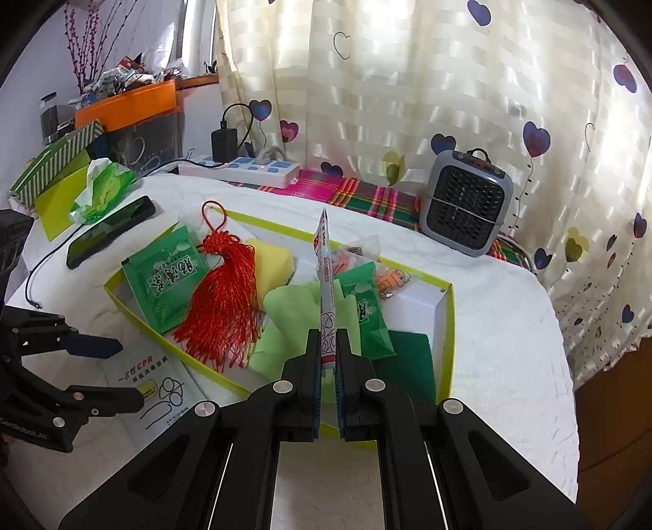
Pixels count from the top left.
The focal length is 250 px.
The distance from the camera to the red tassel at (222, 302) comes out to 7 inches.
Looking through the camera, the spot at pixel (360, 336) is about 6 inches away.
Of the spot at pixel (259, 295) and the spot at pixel (363, 424), the one sitting further away is the spot at pixel (259, 295).
Measured from the camera, the spot at pixel (450, 208) is 12 inches away.
